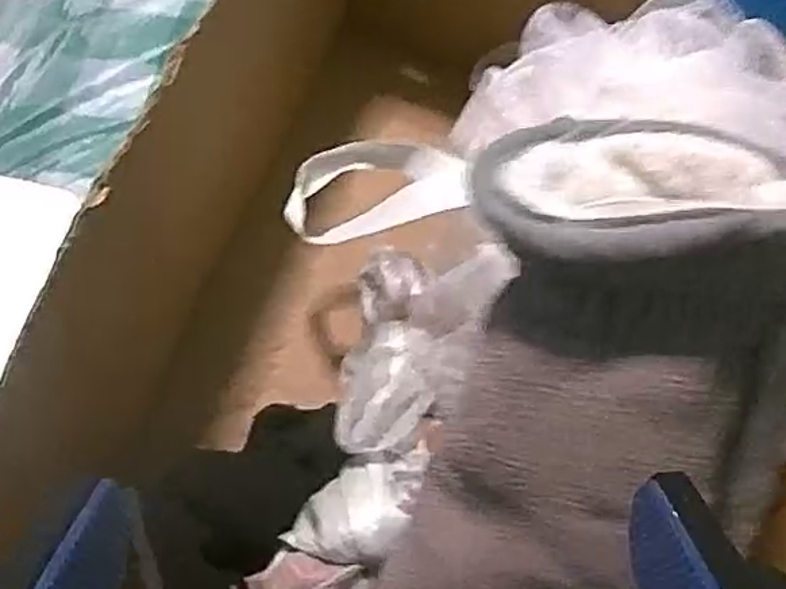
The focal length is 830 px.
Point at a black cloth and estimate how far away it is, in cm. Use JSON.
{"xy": [216, 518], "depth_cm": 23.6}
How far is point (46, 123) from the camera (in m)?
0.335
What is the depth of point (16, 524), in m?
0.198
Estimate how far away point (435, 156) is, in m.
0.262
